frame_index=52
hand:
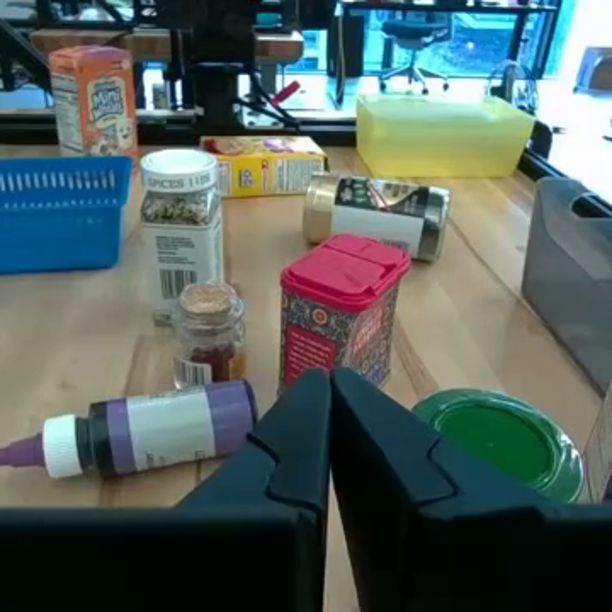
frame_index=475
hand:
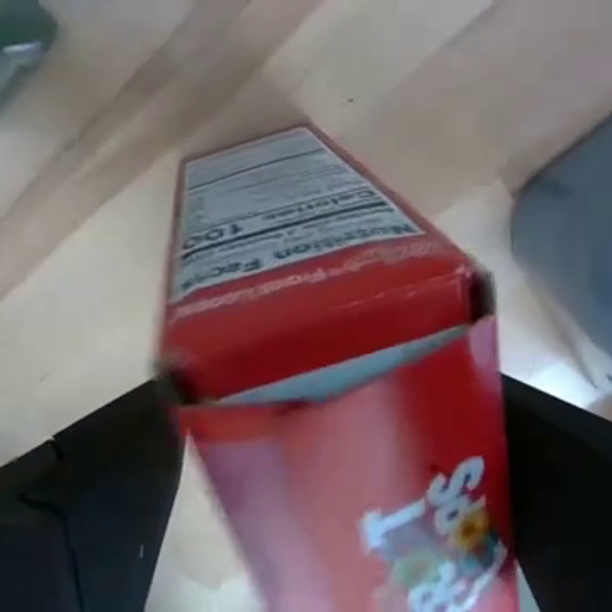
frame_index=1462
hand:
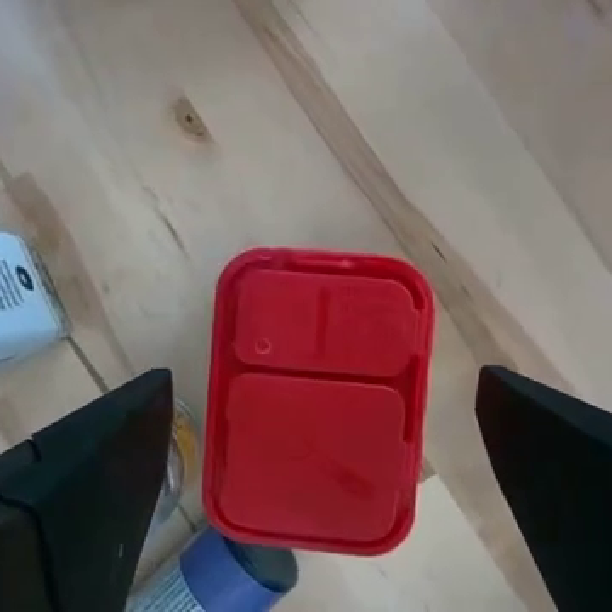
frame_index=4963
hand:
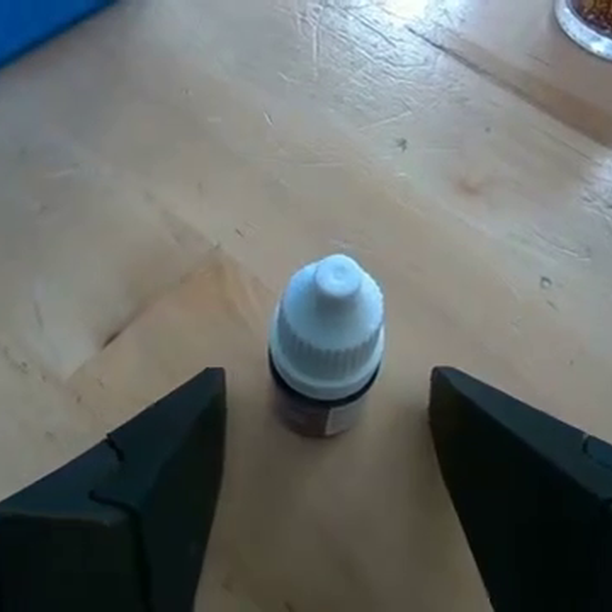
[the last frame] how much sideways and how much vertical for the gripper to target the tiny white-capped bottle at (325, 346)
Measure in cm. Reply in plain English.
To face the tiny white-capped bottle at (325, 346) head-on, the hand should translate 0.5 cm to the left and 2.3 cm up.

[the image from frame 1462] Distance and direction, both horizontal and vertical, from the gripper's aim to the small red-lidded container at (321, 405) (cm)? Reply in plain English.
In the wrist camera view, aligning the jaws with the small red-lidded container at (321, 405) takes a move of 0.3 cm to the left and 0.6 cm down.

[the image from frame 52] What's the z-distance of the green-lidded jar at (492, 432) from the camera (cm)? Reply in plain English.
From the lens, the green-lidded jar at (492, 432) is about 14.6 cm away.

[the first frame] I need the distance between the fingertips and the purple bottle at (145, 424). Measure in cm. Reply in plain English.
From the end effector fingertips to the purple bottle at (145, 424) it is 16.2 cm.

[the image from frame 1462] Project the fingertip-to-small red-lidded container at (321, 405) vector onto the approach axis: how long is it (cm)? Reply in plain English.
The gripper's remaining advance to be level with the small red-lidded container at (321, 405) is 0.8 cm.

